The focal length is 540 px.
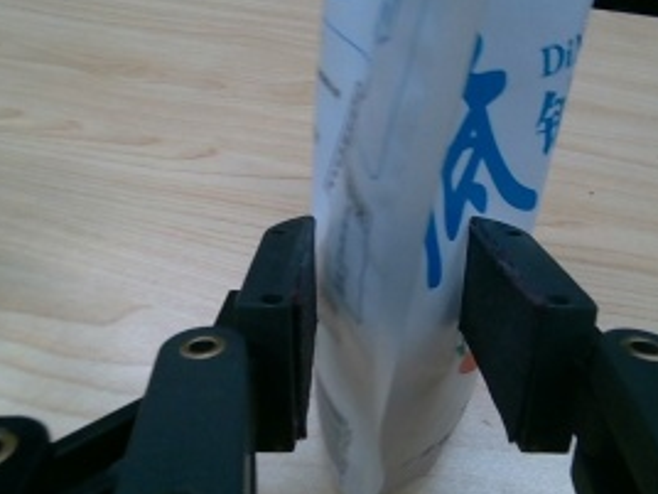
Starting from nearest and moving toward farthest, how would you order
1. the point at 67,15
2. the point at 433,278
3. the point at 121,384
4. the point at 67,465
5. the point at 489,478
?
1. the point at 67,465
2. the point at 433,278
3. the point at 489,478
4. the point at 121,384
5. the point at 67,15

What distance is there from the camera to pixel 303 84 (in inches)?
12.26

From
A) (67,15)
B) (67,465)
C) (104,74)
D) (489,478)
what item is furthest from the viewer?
(67,15)

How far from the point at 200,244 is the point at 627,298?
0.574 ft

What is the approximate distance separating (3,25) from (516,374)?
0.420m

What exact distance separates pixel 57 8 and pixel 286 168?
25.1 centimetres

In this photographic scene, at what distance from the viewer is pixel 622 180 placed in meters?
0.252

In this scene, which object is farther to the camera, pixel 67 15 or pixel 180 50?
pixel 67 15

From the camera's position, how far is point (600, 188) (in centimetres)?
24.9

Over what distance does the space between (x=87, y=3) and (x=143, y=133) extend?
17.6cm

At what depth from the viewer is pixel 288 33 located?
35.6 cm

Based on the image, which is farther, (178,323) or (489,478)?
(178,323)

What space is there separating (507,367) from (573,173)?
209mm

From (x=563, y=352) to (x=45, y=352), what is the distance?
0.184m

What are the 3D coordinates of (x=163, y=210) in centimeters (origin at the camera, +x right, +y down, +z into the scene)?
(-7.4, -1.7, 24.3)

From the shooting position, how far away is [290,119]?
28.9 centimetres

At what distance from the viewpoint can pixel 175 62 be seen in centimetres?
33.1

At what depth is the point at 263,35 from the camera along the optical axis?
0.355 metres

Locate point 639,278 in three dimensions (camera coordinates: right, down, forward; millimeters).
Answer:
(126, 13, 212)

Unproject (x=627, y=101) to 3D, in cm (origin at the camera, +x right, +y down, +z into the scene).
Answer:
(17.1, -8.3, 29.7)

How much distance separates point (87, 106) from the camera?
0.301 m

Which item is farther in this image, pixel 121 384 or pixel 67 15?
pixel 67 15

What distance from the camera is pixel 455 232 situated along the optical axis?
92 millimetres
